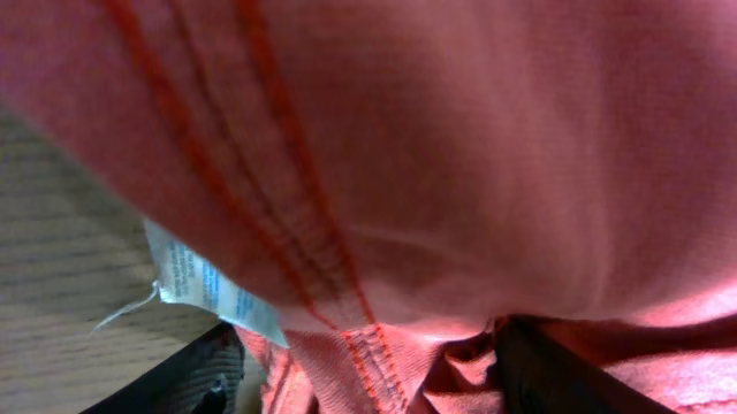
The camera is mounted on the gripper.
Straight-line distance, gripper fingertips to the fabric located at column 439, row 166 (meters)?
About 0.049 m
